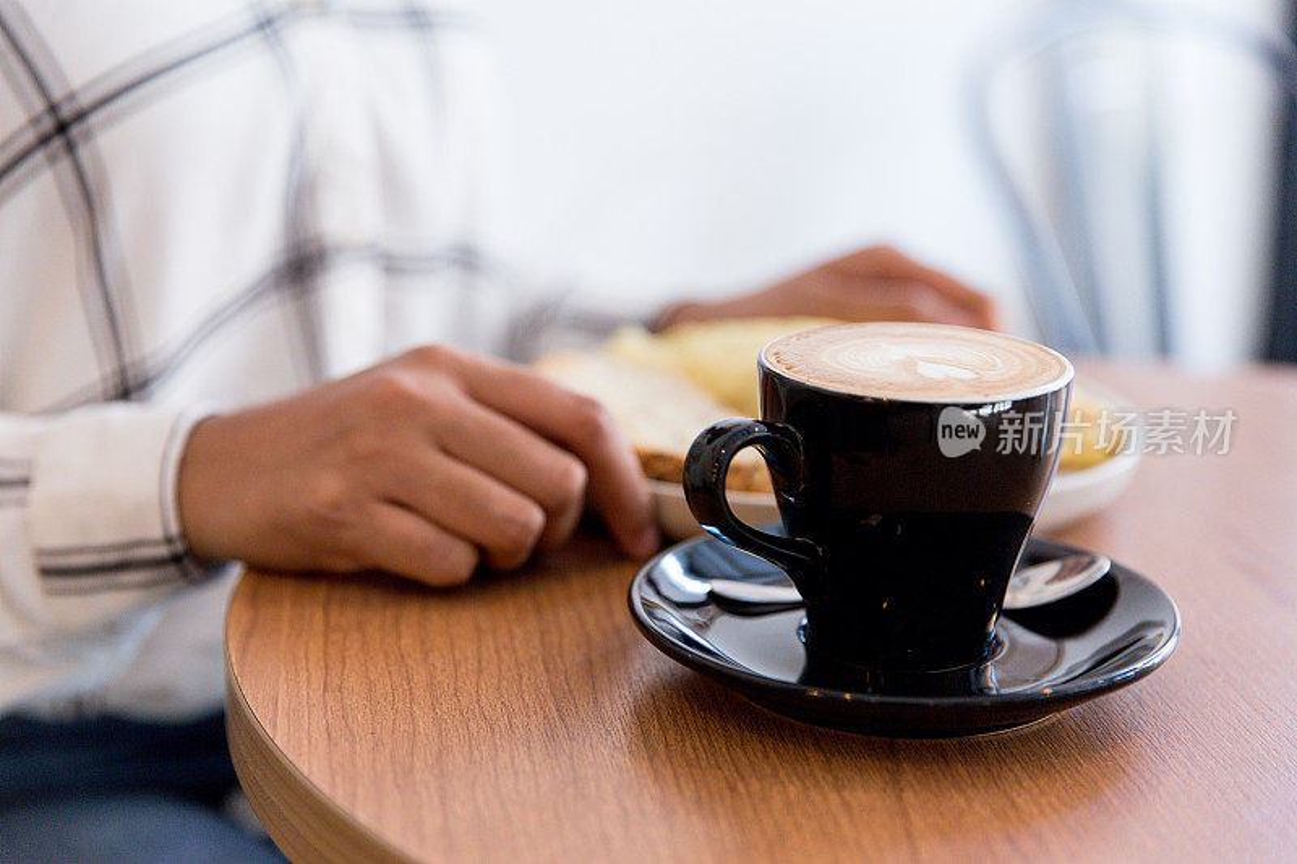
Tell me how far into the scene the white plate seen at x=1053, y=509 sits, measured from the camera.
Answer: 0.582 m
In terms of depth, which comes first from the camera: the toasted bread slice seen at x=652, y=412 or the black coffee cup seen at x=889, y=509?
Answer: the black coffee cup
Q: distance between the silver spoon seen at x=1017, y=595 and the black saucer seen at x=911, y=707?
Answer: 0.093 m
